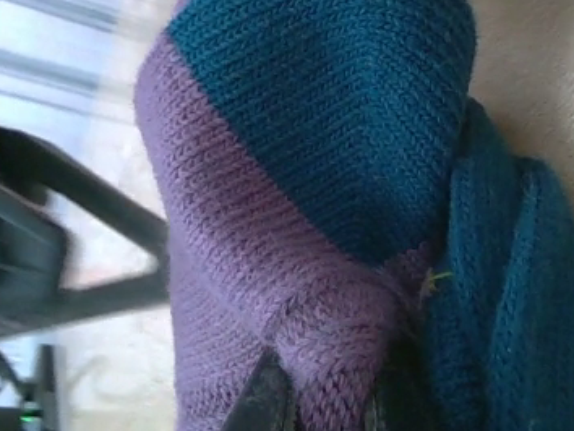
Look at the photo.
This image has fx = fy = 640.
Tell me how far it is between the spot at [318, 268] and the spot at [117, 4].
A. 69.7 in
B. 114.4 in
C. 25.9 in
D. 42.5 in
C

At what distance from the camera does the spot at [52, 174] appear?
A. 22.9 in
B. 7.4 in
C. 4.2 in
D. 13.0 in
B

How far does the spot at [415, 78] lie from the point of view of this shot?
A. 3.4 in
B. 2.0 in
A

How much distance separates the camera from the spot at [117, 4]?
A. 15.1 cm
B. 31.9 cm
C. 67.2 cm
C

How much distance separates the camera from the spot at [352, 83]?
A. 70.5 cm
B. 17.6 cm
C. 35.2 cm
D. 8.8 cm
D

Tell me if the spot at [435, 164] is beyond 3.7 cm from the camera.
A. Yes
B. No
A

